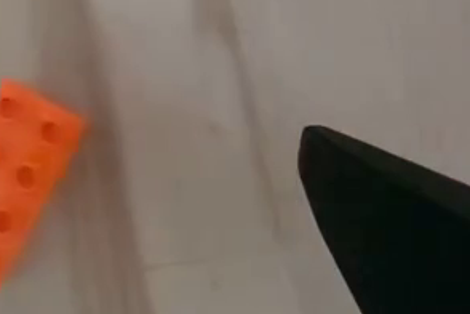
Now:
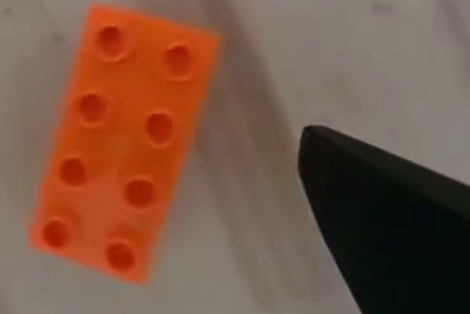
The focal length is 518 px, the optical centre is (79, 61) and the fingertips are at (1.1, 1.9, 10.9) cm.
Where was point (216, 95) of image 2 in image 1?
[83, 165]
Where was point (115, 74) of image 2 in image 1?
[5, 131]
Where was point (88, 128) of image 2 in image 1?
out of view
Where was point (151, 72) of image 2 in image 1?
[29, 135]
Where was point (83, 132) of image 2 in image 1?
out of view
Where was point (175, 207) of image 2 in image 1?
[28, 239]
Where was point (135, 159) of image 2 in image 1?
[4, 195]
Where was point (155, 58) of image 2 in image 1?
[34, 126]
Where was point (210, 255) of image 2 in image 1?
[55, 287]
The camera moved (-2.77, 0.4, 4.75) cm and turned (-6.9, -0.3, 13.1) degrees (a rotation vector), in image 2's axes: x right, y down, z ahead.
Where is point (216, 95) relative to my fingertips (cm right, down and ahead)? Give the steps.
In image 1: (83, 165)
Lens distortion: small
Without the rotation = (83, 165) rotated by (6.9, 0.3, -13.1) degrees = (102, 98)
Shift in x = 102 - 216 = -114 px
Pixels from centre = 102 - 79 = 23 px
Depth = (focal length * move right - pixels from centre * move ahead) / shift = (518 * (-2.77) - 23 * 4.75) / (-114) = (-1434.86 - 109.25) / (-114) = -1544.11 / (-114) = 13.5 cm
Right of the camera = (x - centre x) * depth / focal length = (216 - 79) * 13.5 / 518 = 3.6 cm
Down from the camera = (y - centre y) * depth / focal length = (95 - 61) * 13.5 / 518 = 0.9 cm
Offset = (right, down, depth) - fingertips = (3.6, 0.9, 13.5) - (1.1, 1.9, 10.9) = (2.5, -1.0, 2.6) cm
Between the fingers? no
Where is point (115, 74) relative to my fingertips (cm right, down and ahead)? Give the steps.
In image 1: (5, 131)
Lens distortion: small
Without the rotation = (5, 131) rotated by (6.9, 0.3, -13.1) degrees = (19, 83)
Shift in x = 19 - 115 = -96 px
Pixels from centre = 19 - 79 = -60 px
Depth = (focal length * move right - pixels from centre * move ahead) / shift = (518 * (-2.77) - (-60) * 4.75) / (-96) = (-1434.86 - (-285)) / (-96) = -1149.86 / (-96) = 12.0 cm
Right of the camera = (x - centre x) * depth / focal length = (115 - 79) * 12.0 / 518 = 0.8 cm
Down from the camera = (y - centre y) * depth / focal length = (74 - 61) * 12.0 / 518 = 0.3 cm
Offset = (right, down, depth) - fingertips = (0.8, 0.3, 12.0) - (1.1, 1.9, 10.9) = (-0.3, -1.6, 1.1) cm
Between the fingers? maybe
